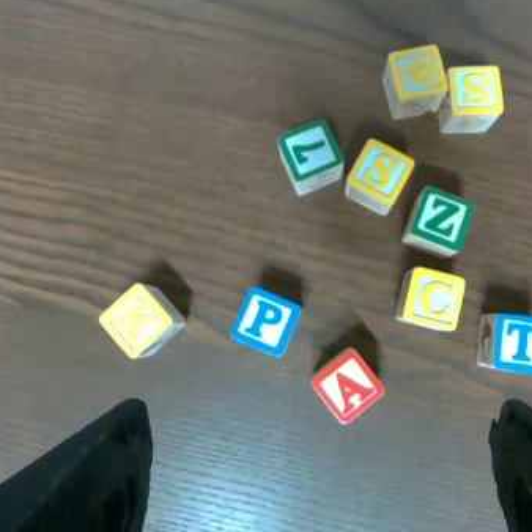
**How wide is the yellow cube seen at x=381, y=170, for grasping purposes? Roughly is fine. Say it as you would aloud.**
Thirty-one millimetres.

**Grasp planning: width of the green cube seen at x=307, y=147? Roughly is fine. Say it as you would aloud.**
Thirty-two millimetres.

**Estimate, in the real 3D scene, the distance from the yellow cube seen at x=381, y=170 to the green cube seen at x=307, y=147. Roughly is fine. Say it as you would aloud.**
Forty-four millimetres.

**please estimate depth for the yellow cube seen at x=381, y=170
Roughly is fine. Say it as you would aloud.**
Two hundred ninety millimetres.

